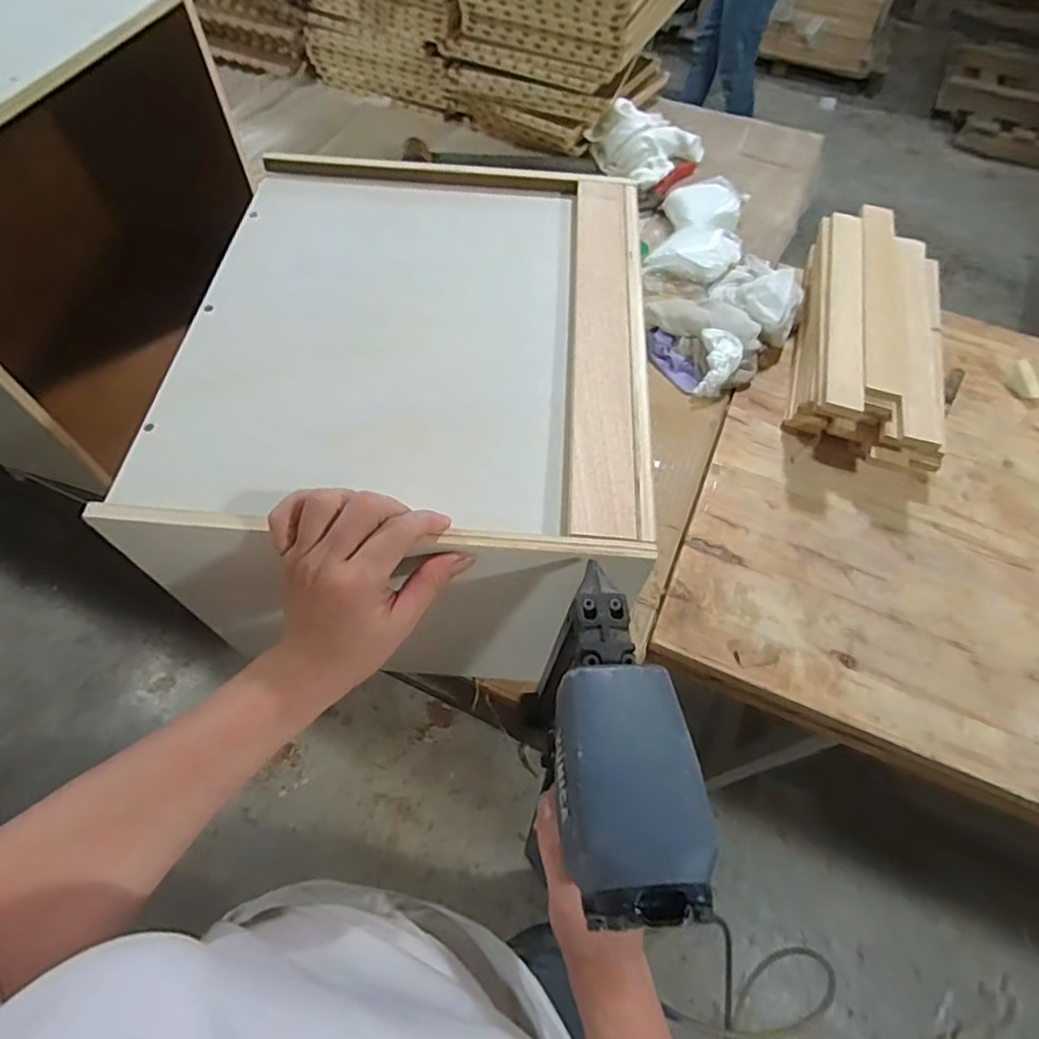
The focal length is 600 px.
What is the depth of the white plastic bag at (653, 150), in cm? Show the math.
Opposite edges: (602, 116), (699, 162)
Actual size ≈ 18.7 cm
Apparent size = √((699 − 602)² + (162 − 116)²) = 107 px
Distance from the camera = focal length × actual size ÷ apparent size = 600 × 18.7 ÷ 107 = 104.9 cm
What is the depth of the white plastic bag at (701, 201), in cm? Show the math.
Opposite edges: (661, 203), (742, 204)
Actual size ≈ 12.8 cm
Apparent size = √((742 − 661)² + (204 − 203)²) = 81 px
Distance from the camera = focal length × actual size ÷ apparent size = 600 × 12.8 ÷ 81 = 94.8 cm
